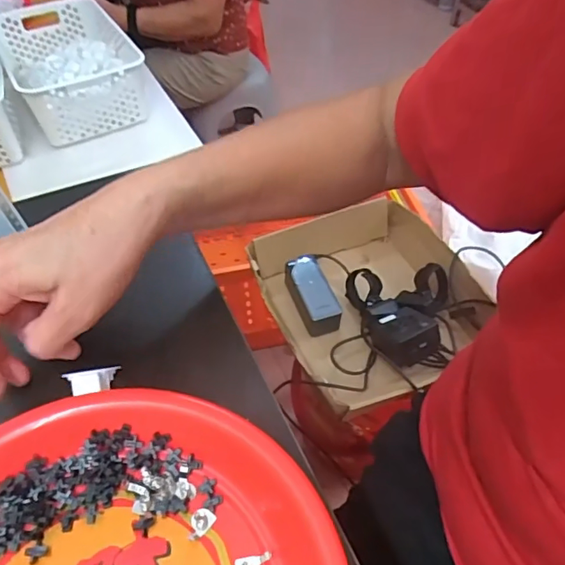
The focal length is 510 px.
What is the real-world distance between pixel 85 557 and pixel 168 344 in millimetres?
137

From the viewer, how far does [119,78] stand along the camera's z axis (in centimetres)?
86.8

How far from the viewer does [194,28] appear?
4.035ft

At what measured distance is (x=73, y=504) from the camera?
0.868 feet

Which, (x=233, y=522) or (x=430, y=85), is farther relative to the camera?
(x=430, y=85)

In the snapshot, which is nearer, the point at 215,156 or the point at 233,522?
the point at 233,522

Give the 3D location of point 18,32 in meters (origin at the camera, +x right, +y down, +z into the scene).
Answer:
(-0.501, -0.473, 0.991)

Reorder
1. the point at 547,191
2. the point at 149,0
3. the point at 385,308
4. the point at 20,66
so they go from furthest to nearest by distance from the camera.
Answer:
the point at 149,0 → the point at 20,66 → the point at 385,308 → the point at 547,191

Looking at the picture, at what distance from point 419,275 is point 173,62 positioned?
0.90 m

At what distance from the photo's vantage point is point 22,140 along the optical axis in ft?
2.94

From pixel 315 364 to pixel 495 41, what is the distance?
588 millimetres

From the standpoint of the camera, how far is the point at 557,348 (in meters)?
0.25

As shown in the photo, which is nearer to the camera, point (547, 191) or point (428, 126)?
point (547, 191)

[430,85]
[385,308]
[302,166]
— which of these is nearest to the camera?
[430,85]

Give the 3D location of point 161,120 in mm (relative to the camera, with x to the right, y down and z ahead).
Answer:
(-230, -305, 980)

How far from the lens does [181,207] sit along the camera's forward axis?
296 mm

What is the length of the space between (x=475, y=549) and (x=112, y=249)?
32.2 cm

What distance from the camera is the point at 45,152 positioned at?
895 mm

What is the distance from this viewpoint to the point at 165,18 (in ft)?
3.92

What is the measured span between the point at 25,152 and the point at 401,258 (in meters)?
0.69

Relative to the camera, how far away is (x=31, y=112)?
0.85m

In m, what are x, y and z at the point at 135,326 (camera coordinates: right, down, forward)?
(-0.101, 0.031, 0.348)

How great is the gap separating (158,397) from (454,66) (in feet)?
0.80
